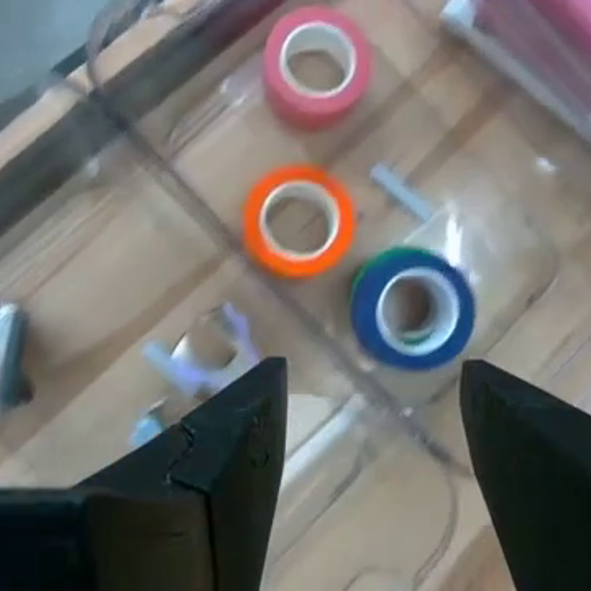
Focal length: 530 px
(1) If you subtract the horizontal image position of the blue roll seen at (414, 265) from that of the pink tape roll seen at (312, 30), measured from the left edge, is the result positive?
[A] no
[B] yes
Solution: [A] no
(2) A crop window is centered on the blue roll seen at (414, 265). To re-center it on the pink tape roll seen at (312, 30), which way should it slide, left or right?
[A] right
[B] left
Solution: [B] left
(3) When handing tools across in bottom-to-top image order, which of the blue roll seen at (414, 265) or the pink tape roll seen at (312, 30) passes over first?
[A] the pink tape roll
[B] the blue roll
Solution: [B] the blue roll
